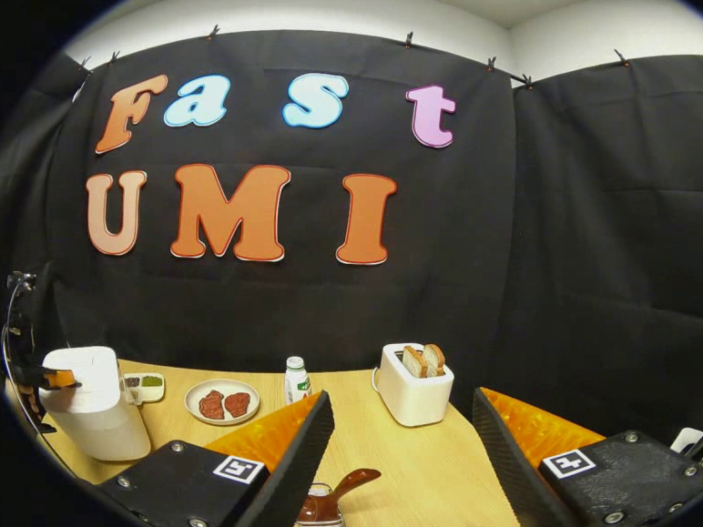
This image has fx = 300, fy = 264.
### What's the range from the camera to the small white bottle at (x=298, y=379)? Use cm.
approx. 52.7 cm

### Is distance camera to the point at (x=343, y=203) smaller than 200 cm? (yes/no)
yes

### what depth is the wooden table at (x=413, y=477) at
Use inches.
approx. 14.4 in

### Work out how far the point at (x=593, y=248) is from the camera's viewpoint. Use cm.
approx. 66.2 cm

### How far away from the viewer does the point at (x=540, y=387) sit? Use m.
approx. 0.749 m

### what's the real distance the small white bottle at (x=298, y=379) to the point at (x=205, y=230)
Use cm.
approx. 53.1 cm

